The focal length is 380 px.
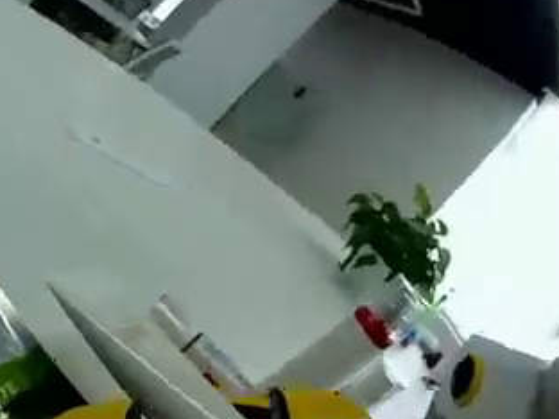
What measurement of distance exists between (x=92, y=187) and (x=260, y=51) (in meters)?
2.958

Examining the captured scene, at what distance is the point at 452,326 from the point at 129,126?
7.638 ft

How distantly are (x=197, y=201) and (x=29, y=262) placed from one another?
384mm

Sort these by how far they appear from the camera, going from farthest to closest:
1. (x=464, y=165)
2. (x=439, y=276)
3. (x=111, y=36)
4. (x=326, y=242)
1. (x=111, y=36)
2. (x=464, y=165)
3. (x=326, y=242)
4. (x=439, y=276)

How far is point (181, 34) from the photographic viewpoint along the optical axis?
2.696m

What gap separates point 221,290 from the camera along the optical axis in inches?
16.54

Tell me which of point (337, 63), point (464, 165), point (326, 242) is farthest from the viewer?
point (337, 63)

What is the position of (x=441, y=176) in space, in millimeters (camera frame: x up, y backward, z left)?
(247, -2662, -1229)

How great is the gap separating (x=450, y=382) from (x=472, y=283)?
8.225ft

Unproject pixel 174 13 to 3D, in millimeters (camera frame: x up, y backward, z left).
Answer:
(1737, -2924, 847)

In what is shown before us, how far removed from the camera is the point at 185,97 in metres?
2.963

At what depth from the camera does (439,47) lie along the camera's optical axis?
305.4cm

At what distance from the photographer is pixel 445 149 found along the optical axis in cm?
271.7

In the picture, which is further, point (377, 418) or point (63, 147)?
point (377, 418)

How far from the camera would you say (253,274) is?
0.539m

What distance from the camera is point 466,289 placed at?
7.631 feet

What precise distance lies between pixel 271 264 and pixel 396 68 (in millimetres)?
3103

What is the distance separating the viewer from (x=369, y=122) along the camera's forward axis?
10.328ft

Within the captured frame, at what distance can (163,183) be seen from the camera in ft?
1.728

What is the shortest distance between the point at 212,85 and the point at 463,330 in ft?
8.731

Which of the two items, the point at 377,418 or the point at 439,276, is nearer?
the point at 377,418

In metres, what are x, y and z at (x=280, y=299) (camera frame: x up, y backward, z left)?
(-0.133, -0.554, -0.004)

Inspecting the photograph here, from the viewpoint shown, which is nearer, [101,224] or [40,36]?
[101,224]
